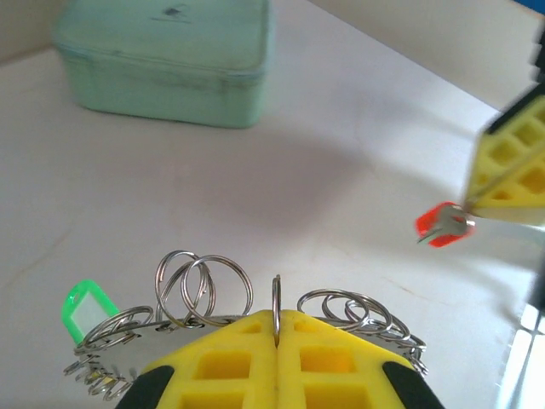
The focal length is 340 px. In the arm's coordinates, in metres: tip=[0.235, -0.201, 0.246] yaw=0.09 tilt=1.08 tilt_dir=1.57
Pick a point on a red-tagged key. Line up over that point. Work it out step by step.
Red-tagged key: pixel (442, 226)
Where the gripper would land: (233, 406)
Error right in the image: about 0.098 m
Error up in the image: about 0.069 m
Image right, in the arm's axes = (cos(yaw), sin(yaw)) = (cos(0.09), sin(0.09)) = (0.996, 0.090)
Image up, in the arm's axes = (-sin(yaw), cos(yaw)) = (-0.090, 0.996)
Move = error right * image right + error up * image up = 0.098 * (0.996, 0.090) + 0.069 * (-0.090, 0.996) = (0.091, 0.078) m
New position = tip + move = (0.235, -0.201) + (0.091, 0.078) = (0.326, -0.123) m
Distance to move = sqrt(0.091^2 + 0.078^2) = 0.120 m
Already lined up (within 0.02 m)? 0.120 >= 0.02, so no
